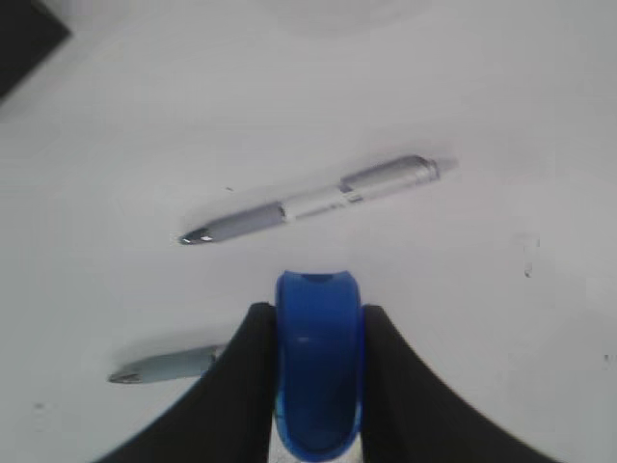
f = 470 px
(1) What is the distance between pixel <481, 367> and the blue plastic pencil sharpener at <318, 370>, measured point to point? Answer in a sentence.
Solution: A straight line from pixel <481, 367> to the blue plastic pencil sharpener at <318, 370> would be 19.3 centimeters long.
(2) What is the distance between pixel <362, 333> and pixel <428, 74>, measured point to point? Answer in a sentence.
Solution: A straight line from pixel <362, 333> to pixel <428, 74> would be 18.2 centimeters long.
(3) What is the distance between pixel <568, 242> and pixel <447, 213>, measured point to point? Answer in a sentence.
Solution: A straight line from pixel <568, 242> to pixel <447, 213> would be 6.8 centimeters long.
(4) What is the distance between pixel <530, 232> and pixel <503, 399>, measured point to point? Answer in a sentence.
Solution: A straight line from pixel <530, 232> to pixel <503, 399> would be 9.2 centimeters long.
